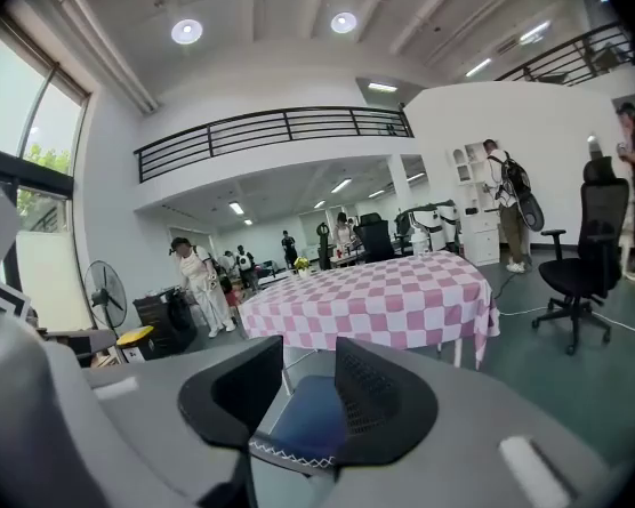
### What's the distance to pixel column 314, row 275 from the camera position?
123 centimetres

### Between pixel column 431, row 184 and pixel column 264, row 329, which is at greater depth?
pixel column 431, row 184

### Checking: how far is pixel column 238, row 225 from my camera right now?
587 centimetres

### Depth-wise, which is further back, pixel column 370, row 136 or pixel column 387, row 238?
pixel column 370, row 136

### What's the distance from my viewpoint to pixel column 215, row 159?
248 centimetres

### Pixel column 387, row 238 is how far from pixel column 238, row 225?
523 centimetres

